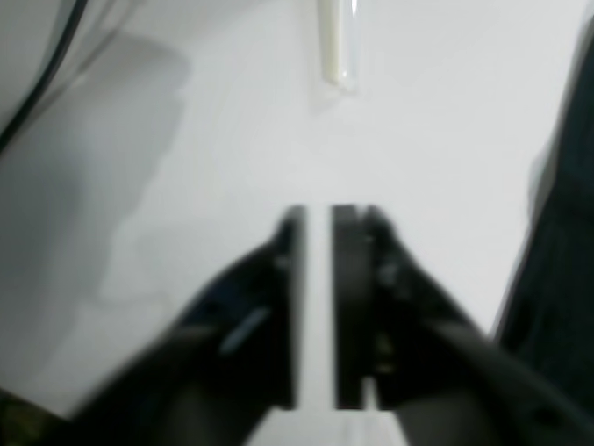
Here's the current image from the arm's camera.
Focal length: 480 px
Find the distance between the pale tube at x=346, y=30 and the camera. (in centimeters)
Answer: 29.9
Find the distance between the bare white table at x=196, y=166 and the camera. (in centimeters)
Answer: 28.5
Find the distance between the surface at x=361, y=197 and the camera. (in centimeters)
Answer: 26.3
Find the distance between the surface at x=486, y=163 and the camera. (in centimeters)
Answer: 25.8
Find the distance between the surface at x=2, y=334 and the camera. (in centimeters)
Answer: 27.2
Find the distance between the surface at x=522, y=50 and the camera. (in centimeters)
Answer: 27.7
